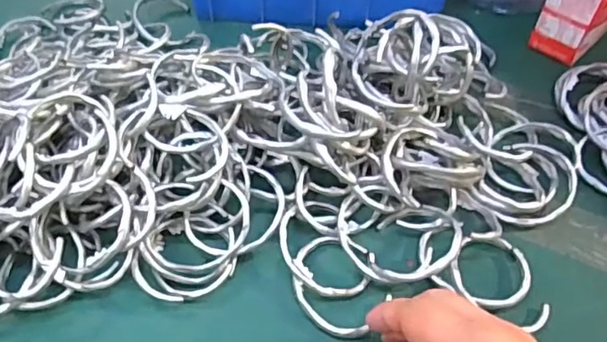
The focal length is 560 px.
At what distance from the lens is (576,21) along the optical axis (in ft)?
1.523

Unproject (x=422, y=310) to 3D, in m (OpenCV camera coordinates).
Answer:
(0.056, 0.067, 0.280)

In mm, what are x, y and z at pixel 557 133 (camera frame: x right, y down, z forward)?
(183, -27, 430)

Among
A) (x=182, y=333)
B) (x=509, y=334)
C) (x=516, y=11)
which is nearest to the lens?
(x=509, y=334)

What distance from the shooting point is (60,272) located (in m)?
0.325

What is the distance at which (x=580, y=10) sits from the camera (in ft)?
1.497

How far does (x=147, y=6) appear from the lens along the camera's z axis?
512mm

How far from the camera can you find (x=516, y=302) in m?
0.346

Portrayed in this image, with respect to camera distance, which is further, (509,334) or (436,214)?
(436,214)

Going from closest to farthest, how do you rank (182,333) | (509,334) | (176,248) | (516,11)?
(509,334) → (182,333) → (176,248) → (516,11)

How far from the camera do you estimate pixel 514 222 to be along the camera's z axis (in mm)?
387

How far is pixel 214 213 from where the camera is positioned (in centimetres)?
37.2

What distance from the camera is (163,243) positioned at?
1.201ft

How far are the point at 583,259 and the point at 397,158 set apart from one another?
132 mm

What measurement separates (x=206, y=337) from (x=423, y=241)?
15.0 cm

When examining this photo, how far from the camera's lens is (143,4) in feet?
1.669

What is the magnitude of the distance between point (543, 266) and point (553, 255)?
0.040 feet

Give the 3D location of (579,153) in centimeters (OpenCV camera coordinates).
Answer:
(19.6, -1.3, 42.3)

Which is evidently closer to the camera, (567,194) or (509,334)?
(509,334)

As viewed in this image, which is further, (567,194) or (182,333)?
(567,194)

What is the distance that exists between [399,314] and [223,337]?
10.9 centimetres

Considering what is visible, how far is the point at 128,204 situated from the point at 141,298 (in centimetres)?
6.0

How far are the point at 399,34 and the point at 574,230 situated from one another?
0.571 feet
